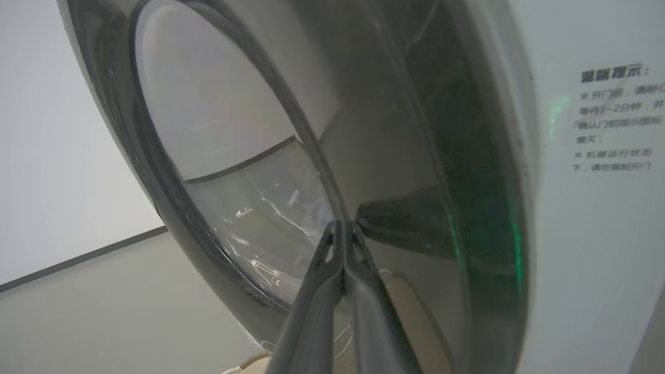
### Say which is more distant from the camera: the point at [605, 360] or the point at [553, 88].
the point at [605, 360]

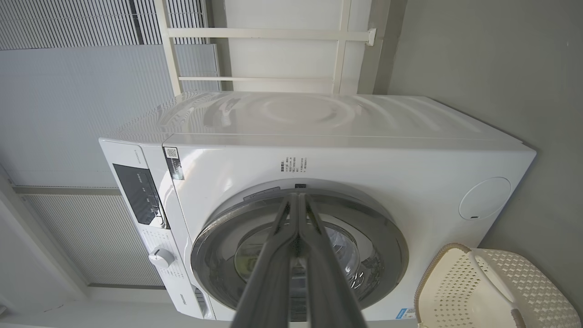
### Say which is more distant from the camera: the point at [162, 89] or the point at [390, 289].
the point at [162, 89]

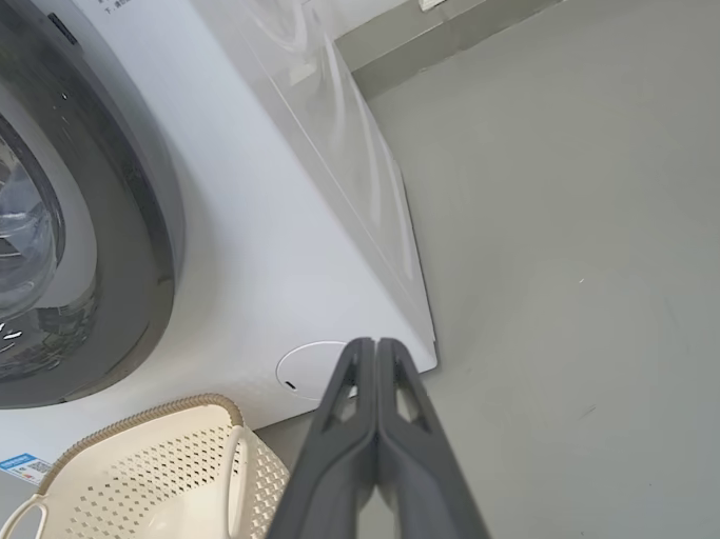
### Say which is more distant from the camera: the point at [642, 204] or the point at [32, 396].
the point at [642, 204]

